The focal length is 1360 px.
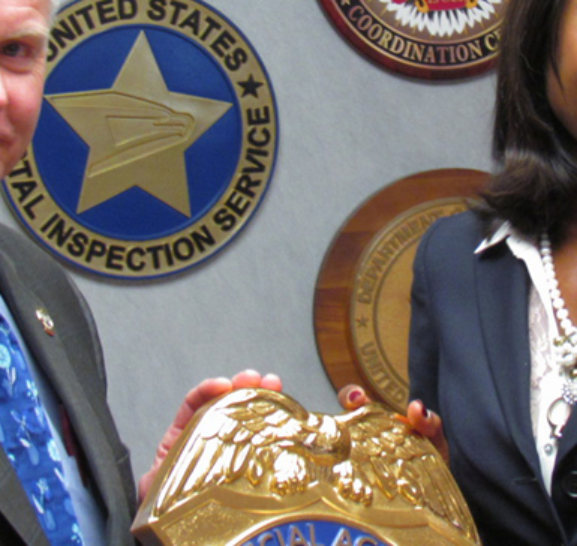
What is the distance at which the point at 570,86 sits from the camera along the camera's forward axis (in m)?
1.41

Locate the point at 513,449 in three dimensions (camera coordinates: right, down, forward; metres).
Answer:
(0.23, 0.18, 1.37)

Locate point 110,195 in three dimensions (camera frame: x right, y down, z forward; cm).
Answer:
(-34, -15, 259)

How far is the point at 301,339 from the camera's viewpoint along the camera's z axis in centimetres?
268

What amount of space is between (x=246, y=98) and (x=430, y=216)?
43cm

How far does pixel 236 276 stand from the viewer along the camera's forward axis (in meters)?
2.65

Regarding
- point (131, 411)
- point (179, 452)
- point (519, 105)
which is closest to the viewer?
point (179, 452)

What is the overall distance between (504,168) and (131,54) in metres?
1.22

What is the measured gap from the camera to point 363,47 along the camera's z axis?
2.68 meters

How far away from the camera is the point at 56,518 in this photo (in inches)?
49.6

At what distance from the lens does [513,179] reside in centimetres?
151

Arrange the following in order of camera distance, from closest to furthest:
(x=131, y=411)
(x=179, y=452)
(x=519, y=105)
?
(x=179, y=452)
(x=519, y=105)
(x=131, y=411)

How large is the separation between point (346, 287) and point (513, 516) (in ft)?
4.34

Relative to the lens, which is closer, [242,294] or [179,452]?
[179,452]

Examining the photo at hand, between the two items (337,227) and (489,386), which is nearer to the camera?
(489,386)

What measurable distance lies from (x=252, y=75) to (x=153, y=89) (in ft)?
0.64

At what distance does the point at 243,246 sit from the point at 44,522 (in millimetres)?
1448

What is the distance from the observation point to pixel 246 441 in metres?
1.29

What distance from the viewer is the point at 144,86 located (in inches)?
103

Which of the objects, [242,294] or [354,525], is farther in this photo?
[242,294]

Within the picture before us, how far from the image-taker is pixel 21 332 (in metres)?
1.41

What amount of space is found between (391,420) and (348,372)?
1.28 meters

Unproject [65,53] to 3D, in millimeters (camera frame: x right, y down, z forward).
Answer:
(-427, -419, 2576)
